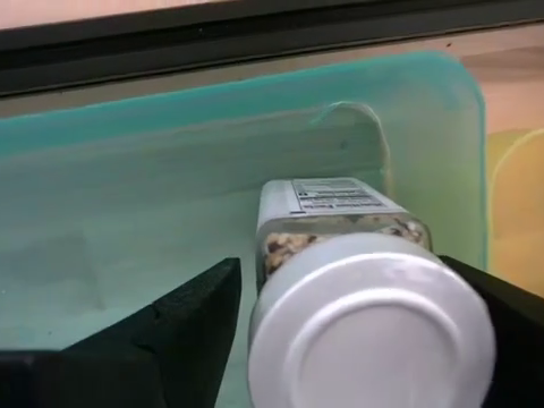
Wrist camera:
distance from fingertips to the silver lid at <370, 332>	46 millimeters.
